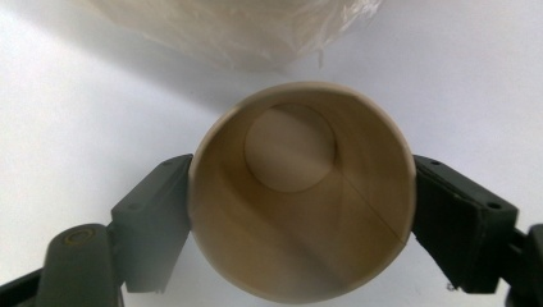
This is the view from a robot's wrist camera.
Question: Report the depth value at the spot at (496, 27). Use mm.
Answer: Approx. 151 millimetres.

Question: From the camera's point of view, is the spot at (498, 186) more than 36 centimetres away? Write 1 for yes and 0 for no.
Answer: 0

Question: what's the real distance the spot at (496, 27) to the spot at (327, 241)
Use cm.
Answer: Approx. 14.8 centimetres.

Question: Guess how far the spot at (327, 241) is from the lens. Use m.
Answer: Approx. 0.120 metres.

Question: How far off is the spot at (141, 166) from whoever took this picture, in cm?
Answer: Approx. 17.1 centimetres.

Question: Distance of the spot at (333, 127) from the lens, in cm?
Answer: Approx. 15.6 centimetres.

